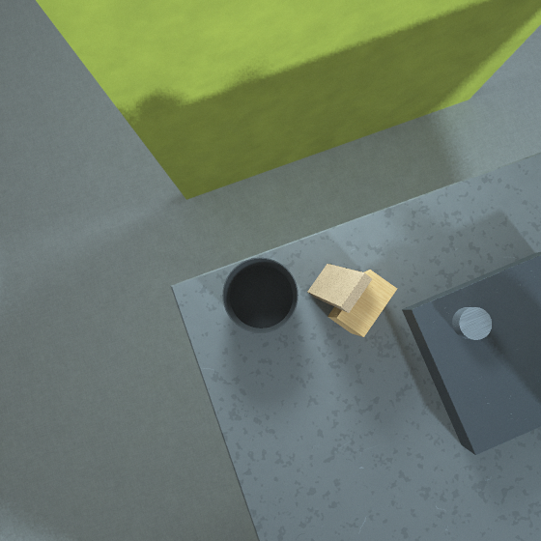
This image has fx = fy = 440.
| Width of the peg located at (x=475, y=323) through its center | 36 millimeters |
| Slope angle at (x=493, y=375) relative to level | 0° |
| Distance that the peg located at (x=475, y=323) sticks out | 19 millimeters |
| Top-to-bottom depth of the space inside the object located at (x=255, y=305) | 56 millimeters |
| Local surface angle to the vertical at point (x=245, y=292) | 90° |
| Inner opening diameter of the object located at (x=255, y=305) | 81 millimeters |
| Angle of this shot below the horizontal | 85° |
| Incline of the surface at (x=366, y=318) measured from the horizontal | 0° |
